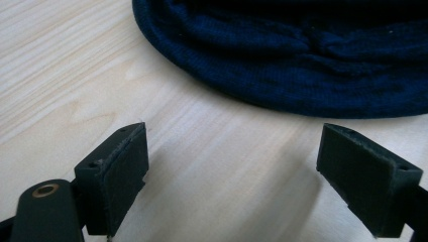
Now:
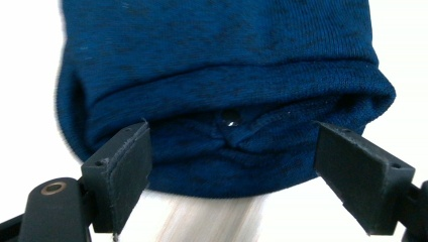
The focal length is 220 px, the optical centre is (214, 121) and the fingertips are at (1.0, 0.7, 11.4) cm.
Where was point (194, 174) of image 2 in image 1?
[265, 76]
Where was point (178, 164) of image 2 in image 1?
[248, 63]
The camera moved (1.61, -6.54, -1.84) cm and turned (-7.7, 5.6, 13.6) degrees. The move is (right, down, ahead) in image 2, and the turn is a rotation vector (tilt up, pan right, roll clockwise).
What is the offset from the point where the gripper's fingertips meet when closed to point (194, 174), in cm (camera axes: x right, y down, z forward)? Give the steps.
In image 1: (265, 76)
Lens distortion: small
Without the rotation = (265, 76) rotated by (7.7, -5.6, -13.6) degrees = (229, 37)
Disparity in y = 37 - 174 = -137 px
Pixels from centre = 37 - 121 = -84 px
Depth = (focal length * move down - pixels from centre * move ahead) / disparity = (220 * (-6.54) - (-84) * (-1.84)) / (-137) = (-1438.8 - 154.56) / (-137) = -1593.36 / (-137) = 11.6 cm
Right of the camera = (x - centre x) * depth / focal length = (194 - 214) * 11.6 / 220 = -1.1 cm
Down from the camera = (y - centre y) * depth / focal length = (174 - 121) * 11.6 / 220 = 2.8 cm
From the fingertips = (right, down, depth) - fingertips = (-1.1, 2.8, 11.6) - (1.0, 0.7, 11.4) = (-2.1, 2.1, 0.2) cm
Between the fingers? no
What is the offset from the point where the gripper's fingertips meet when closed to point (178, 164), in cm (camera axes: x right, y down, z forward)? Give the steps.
In image 1: (248, 63)
Lens distortion: small
Without the rotation = (248, 63) rotated by (7.7, -5.6, -13.6) degrees = (209, 27)
Disparity in y = 27 - 164 = -137 px
Pixels from centre = 27 - 121 = -94 px
Depth = (focal length * move down - pixels from centre * move ahead) / disparity = (220 * (-6.54) - (-94) * (-1.84)) / (-137) = (-1438.8 - 172.96) / (-137) = -1611.76 / (-137) = 11.8 cm
Right of the camera = (x - centre x) * depth / focal length = (178 - 214) * 11.8 / 220 = -1.9 cm
Down from the camera = (y - centre y) * depth / focal length = (164 - 121) * 11.8 / 220 = 2.3 cm
From the fingertips = (right, down, depth) - fingertips = (-1.9, 2.3, 11.8) - (1.0, 0.7, 11.4) = (-2.9, 1.6, 0.4) cm
Between the fingers? maybe
